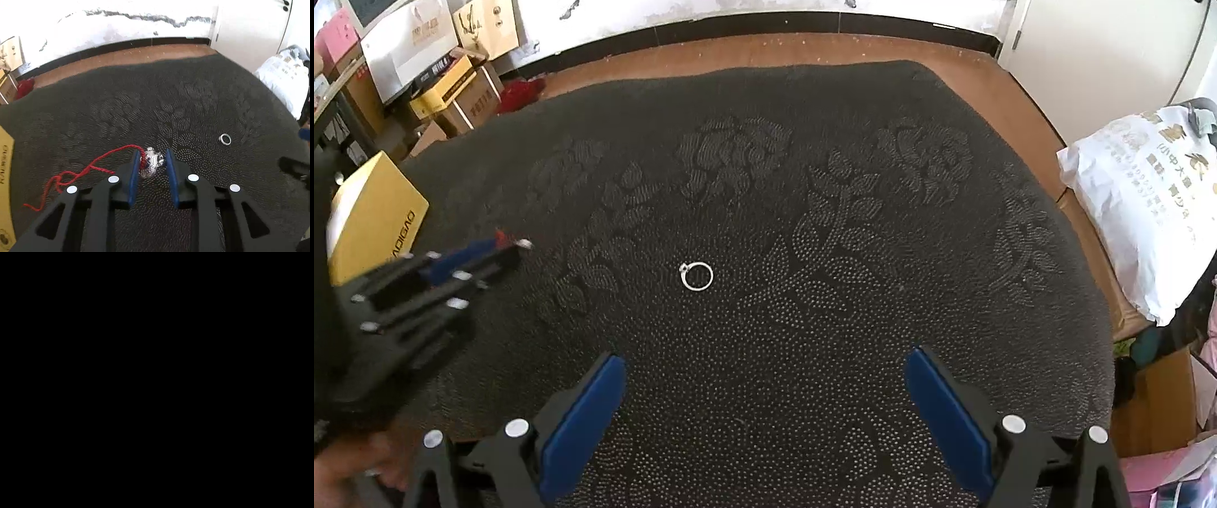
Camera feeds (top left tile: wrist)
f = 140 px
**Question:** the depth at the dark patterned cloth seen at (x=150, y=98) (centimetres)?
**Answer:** 24 cm

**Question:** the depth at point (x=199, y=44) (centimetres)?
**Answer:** 149 cm

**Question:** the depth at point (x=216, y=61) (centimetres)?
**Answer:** 34 cm

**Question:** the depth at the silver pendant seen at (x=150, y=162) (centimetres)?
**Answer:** 14 cm

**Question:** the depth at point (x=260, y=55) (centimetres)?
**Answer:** 89 cm

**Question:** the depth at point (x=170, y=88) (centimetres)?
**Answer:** 25 cm

